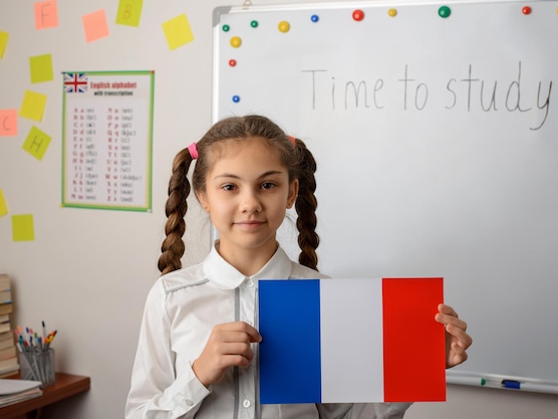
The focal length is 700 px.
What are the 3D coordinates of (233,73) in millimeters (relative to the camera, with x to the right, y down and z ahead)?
(-133, -394, 2039)

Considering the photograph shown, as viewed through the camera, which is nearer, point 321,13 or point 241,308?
point 241,308

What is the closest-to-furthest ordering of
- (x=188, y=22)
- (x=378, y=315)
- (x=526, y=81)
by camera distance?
(x=378, y=315) < (x=526, y=81) < (x=188, y=22)

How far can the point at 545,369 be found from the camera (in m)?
1.77

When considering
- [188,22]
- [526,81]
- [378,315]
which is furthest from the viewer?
[188,22]

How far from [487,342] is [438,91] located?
26.2 inches

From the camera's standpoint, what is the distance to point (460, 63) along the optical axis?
5.96ft

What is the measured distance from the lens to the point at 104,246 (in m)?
2.27

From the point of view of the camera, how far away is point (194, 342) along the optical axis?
117 cm

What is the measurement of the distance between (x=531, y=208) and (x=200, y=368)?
1062mm

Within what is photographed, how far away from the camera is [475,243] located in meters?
1.82

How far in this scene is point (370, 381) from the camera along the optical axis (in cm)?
112

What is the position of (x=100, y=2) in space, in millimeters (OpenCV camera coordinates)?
(-567, -659, 2237)

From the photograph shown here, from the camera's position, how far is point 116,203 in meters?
2.24

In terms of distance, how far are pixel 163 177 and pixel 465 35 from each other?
98 cm

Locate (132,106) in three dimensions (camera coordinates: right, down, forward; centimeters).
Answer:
(-46, -33, 221)

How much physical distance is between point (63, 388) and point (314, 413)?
125cm

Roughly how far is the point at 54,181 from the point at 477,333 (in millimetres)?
1432

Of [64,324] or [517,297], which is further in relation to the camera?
[64,324]

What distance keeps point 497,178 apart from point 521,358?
466 millimetres

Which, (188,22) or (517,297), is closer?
(517,297)

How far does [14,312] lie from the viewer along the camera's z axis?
242 centimetres

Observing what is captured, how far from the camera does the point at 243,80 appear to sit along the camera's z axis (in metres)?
2.02
